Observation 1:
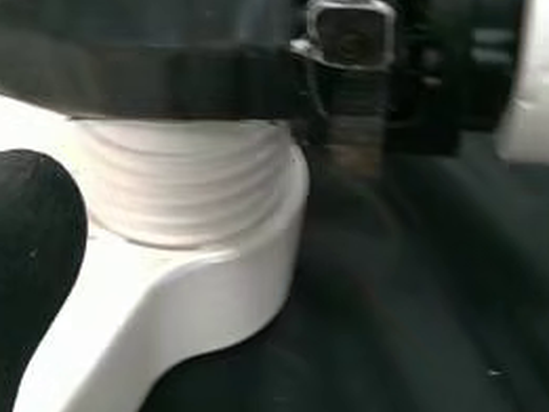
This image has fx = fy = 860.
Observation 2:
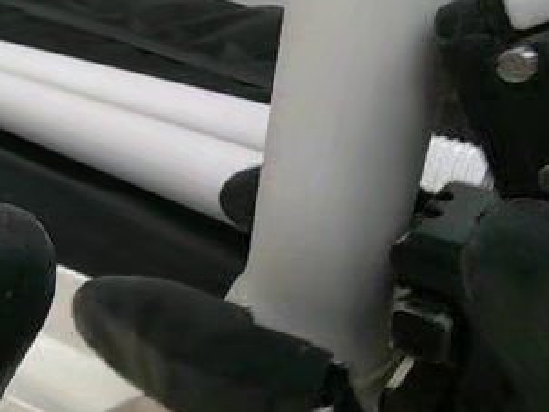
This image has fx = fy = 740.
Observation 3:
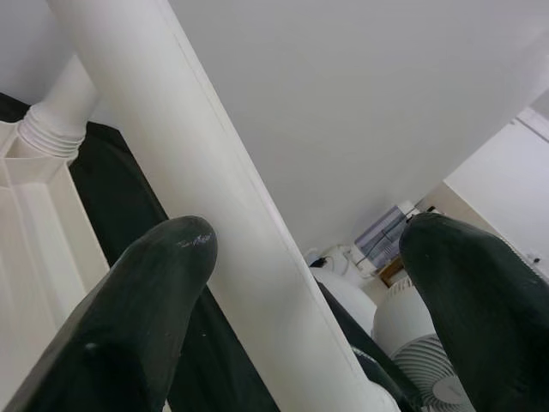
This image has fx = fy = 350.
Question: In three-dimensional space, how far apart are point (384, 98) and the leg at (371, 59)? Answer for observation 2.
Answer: Roughly 1.1 cm in a straight line.

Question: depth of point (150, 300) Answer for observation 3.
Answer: Somewhere near 6.5 cm.

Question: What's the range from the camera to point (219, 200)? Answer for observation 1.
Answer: Roughly 18.8 cm from the viewpoint.

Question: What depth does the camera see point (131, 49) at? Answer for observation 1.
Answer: Somewhere near 14.0 cm.

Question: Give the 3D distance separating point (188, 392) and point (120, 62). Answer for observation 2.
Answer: About 38.7 cm.

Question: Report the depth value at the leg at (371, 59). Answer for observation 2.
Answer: I'd estimate 18.1 cm.

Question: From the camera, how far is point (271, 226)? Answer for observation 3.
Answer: About 10.4 cm from the camera.

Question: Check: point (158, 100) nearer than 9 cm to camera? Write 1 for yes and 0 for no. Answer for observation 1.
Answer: 0

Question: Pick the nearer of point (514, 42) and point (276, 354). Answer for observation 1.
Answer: Point (514, 42), I think.

